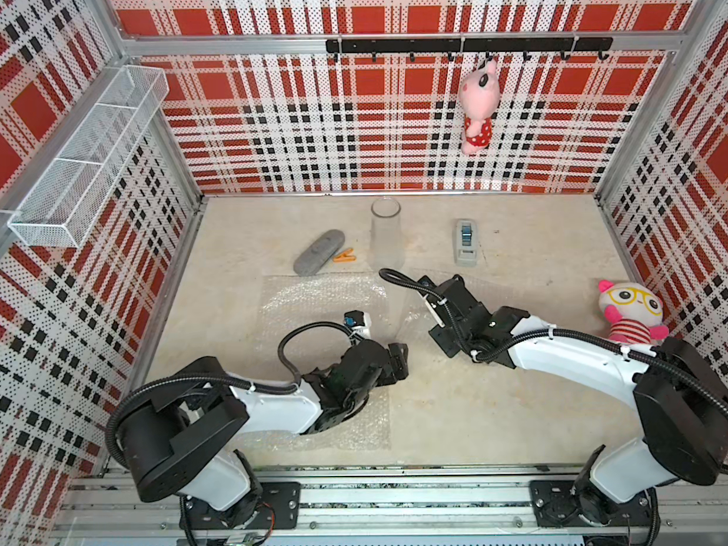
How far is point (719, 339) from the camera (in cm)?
85.4
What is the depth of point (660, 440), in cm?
45.7
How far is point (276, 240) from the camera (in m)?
1.14
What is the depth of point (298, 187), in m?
1.28
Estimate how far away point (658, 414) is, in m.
0.44
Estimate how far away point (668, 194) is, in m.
1.00
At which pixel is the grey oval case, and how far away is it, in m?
(316, 256), 1.061 m
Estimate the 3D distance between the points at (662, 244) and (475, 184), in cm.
49.8
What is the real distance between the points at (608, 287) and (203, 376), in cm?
86.9
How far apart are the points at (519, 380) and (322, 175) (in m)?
0.75
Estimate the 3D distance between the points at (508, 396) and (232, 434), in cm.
60.5
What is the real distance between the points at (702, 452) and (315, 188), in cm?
106.4
